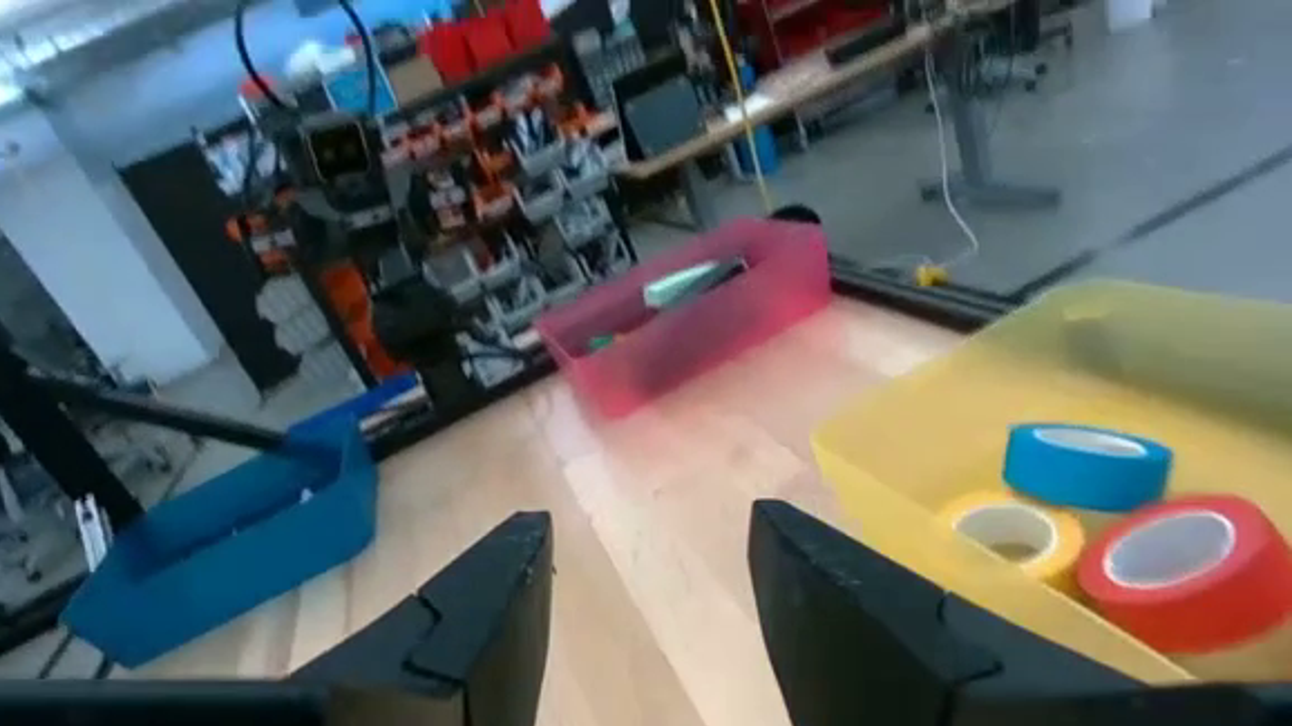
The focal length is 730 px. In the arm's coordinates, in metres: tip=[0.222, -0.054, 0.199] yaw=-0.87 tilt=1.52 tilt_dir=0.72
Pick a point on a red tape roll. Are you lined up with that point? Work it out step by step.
Red tape roll: at (1185, 570)
Where the gripper would land if lowered vertically: below the image
Gap right in the image ~ 0.151 m
Gap up in the image ~ 0.121 m
Image right, in the arm's axes = (cos(yaw), sin(yaw)) = (cos(-0.87), sin(-0.87)) = (0.645, -0.764)
Image up, in the arm's axes = (-sin(yaw), cos(yaw)) = (0.764, 0.645)
Move = gap right * image right + gap up * image up = 0.151 * (0.645, -0.764) + 0.121 * (0.764, 0.645) = (0.190, -0.037) m
New position = tip + move = (0.222, -0.054) + (0.190, -0.037) = (0.412, -0.091) m
Length of the move = sqrt(0.190**2 + (-0.037)**2) = 0.194 m
Lined up (within 0.02 m)? 0.194 >= 0.02, so no
